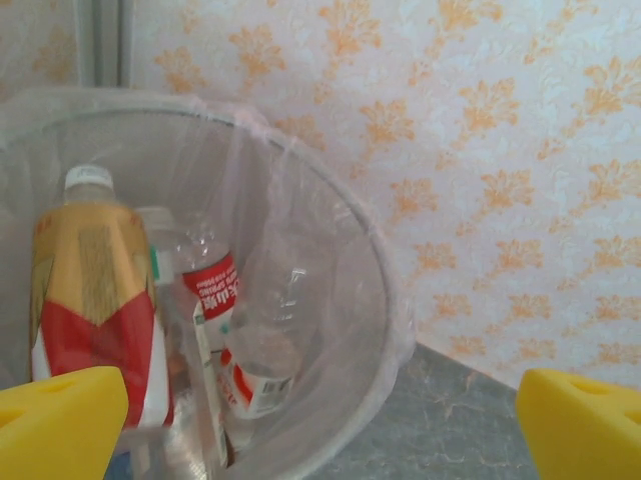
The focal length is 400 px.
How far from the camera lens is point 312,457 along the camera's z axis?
0.185 meters

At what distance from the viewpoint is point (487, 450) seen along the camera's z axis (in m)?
0.541

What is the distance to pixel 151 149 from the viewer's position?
304 millimetres

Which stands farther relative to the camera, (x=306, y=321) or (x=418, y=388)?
(x=418, y=388)

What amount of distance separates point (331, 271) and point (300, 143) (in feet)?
0.343

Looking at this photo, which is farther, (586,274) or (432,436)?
(432,436)

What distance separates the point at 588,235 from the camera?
413 mm

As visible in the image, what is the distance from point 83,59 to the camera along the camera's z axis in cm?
39.2

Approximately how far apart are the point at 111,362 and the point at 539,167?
0.390 meters

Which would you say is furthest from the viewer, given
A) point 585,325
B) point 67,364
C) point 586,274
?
point 585,325

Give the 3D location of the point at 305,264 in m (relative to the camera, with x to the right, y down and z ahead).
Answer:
(-0.008, 0.019, 0.323)

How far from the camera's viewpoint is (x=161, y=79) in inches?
16.83

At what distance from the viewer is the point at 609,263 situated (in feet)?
1.406

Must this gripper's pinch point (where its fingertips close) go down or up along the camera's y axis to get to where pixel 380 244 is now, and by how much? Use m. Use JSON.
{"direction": "up", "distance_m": 0.032}

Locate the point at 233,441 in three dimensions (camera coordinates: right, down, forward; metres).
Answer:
(-0.074, 0.182, 0.355)

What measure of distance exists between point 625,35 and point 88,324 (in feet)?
1.346

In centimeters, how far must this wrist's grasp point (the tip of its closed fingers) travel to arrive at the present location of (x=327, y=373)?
20.4

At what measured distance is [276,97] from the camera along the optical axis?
15.98 inches

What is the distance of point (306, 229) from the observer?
12.47 inches

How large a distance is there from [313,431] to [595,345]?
0.480 metres

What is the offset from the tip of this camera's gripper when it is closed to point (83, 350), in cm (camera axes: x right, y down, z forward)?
(-11.9, 2.1, 10.4)

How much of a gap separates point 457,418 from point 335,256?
0.393 meters

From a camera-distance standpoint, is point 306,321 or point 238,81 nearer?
point 306,321

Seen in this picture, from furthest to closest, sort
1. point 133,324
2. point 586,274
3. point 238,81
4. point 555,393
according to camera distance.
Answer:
point 586,274 → point 238,81 → point 133,324 → point 555,393

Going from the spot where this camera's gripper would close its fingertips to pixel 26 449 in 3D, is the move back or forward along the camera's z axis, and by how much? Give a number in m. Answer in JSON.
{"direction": "back", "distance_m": 0.029}

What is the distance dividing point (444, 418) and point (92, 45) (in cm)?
61.7

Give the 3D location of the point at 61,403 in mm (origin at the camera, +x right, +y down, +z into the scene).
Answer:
(-48, 31, 73)
